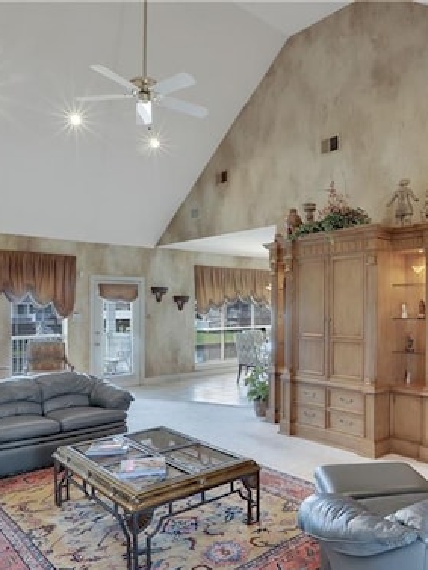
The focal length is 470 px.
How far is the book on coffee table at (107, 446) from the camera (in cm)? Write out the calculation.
Endpoints: (85, 450), (129, 446)
Real size ≈ 32.9 cm
Apparent size = √((129 - 85)² + (450 - 446)²) = 44 px
Depth = focal length × real size / apparent size = 470 × 32.9 / 44 = 351.4 cm
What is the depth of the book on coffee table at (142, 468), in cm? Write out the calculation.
Endpoints: (118, 470), (167, 465)
Real size ≈ 31.8 cm
Apparent size = √((167 - 118)² + (470 - 465)²) = 49 px
Depth = focal length × real size / apparent size = 470 × 31.8 / 49 = 305.0 cm
